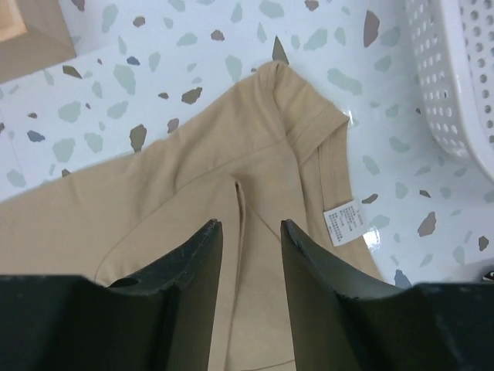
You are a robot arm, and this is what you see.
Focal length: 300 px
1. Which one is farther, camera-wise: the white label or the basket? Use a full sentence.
Depth comparison of the white label and the basket: the farther is the white label.
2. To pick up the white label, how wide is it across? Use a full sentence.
A gripper closing on the white label needs an opening of about 1.3 in.
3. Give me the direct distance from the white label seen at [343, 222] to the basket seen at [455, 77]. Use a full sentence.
From the white label to the basket it is 5.3 in.
